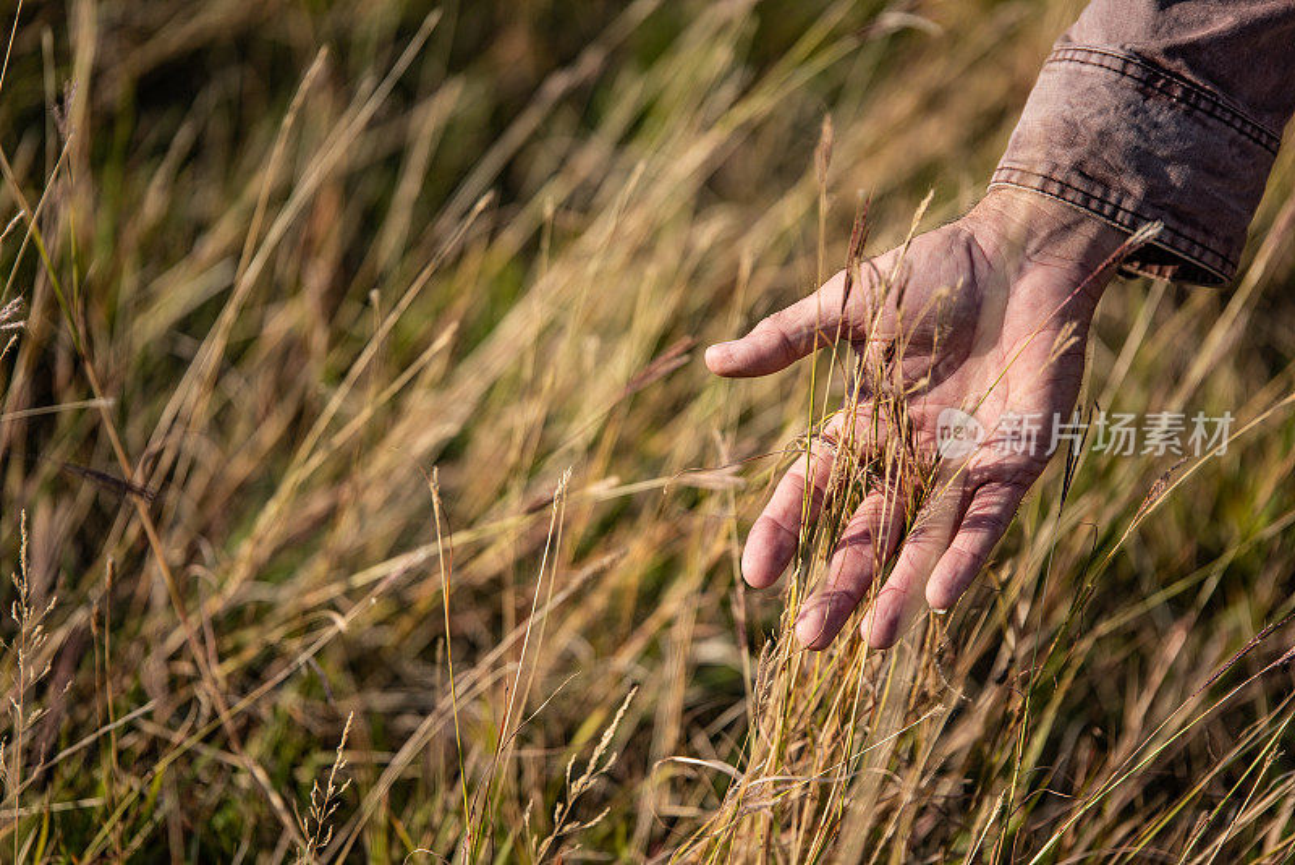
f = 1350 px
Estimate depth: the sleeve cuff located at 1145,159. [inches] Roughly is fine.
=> 19 inches
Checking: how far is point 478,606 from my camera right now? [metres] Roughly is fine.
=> 0.63 metres
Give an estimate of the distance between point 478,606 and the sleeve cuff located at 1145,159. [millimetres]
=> 344 millimetres
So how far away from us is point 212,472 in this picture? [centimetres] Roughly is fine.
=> 64 centimetres
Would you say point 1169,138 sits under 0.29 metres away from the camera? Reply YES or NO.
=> NO
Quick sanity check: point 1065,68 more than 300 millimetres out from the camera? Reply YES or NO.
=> YES
